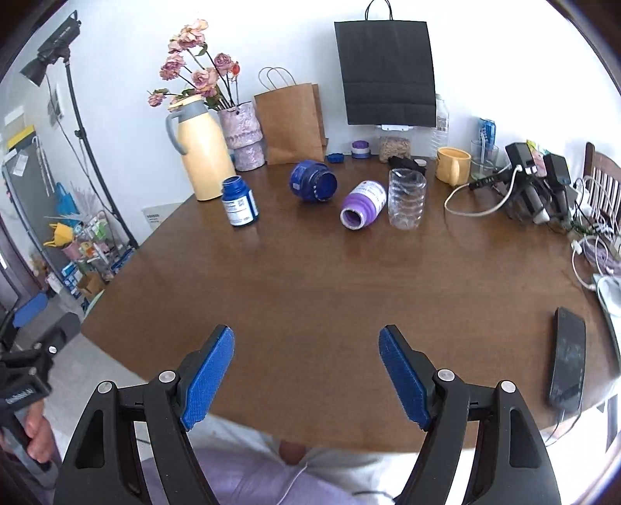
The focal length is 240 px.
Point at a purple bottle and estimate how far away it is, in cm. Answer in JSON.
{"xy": [365, 202], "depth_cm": 37.8}
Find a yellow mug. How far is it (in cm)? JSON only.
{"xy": [451, 162], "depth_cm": 45.7}
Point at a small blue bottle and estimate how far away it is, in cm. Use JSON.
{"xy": [238, 199], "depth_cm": 44.3}
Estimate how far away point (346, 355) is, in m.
0.249
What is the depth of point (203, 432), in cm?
30.3
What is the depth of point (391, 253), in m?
0.358
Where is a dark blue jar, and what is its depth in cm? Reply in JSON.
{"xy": [311, 181], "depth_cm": 45.3}
